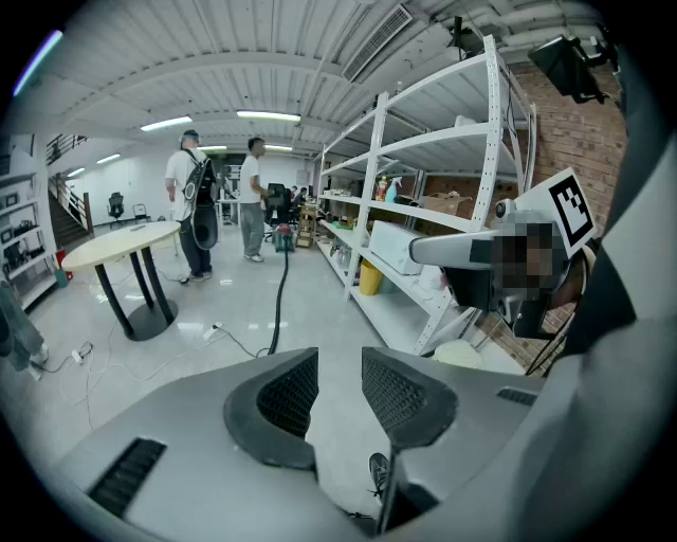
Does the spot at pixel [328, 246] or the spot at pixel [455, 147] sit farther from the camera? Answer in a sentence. As for the spot at pixel [328, 246] and the spot at pixel [455, 147], the farther away is the spot at pixel [328, 246].
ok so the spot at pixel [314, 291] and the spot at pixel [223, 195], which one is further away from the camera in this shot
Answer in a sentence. Between the spot at pixel [223, 195] and the spot at pixel [314, 291], the one that lies farther from the camera is the spot at pixel [223, 195].
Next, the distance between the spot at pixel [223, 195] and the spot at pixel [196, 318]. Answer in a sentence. distance from the spot at pixel [223, 195] to the spot at pixel [196, 318] is roughly 3.79 m
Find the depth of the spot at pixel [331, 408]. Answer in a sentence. From the lens, the spot at pixel [331, 408] is about 0.74 m away.
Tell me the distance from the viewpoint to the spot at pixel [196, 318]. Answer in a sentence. The spot at pixel [196, 318] has a depth from the camera of 1.07 m.
